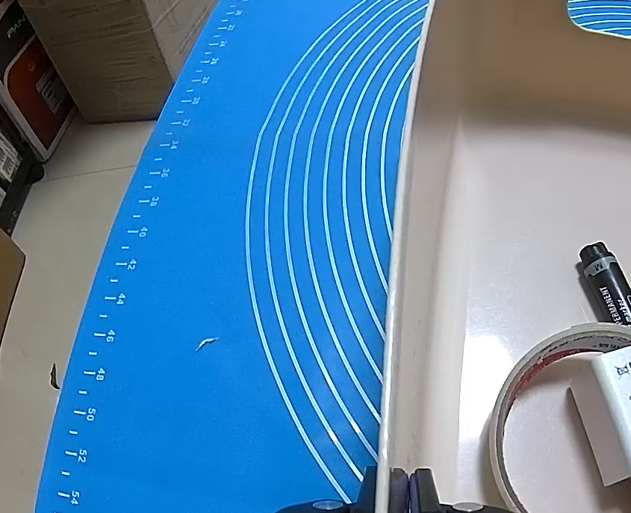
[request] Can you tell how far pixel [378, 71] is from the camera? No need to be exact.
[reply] roughly 33cm
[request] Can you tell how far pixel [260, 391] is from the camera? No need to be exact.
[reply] roughly 23cm
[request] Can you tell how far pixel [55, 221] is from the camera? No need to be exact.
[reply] roughly 94cm
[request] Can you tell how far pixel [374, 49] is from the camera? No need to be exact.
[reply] roughly 34cm
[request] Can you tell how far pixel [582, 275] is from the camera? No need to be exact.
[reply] roughly 23cm
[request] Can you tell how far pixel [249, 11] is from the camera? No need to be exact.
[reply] roughly 39cm
